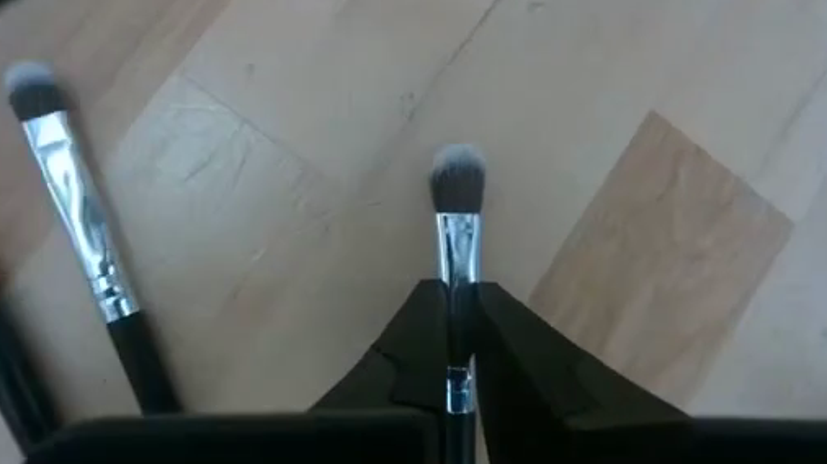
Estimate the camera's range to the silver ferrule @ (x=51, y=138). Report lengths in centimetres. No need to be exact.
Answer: 9 cm
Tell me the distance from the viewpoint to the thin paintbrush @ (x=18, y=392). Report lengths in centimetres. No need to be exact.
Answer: 9 cm
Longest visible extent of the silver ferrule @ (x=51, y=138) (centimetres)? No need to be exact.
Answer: 4 cm
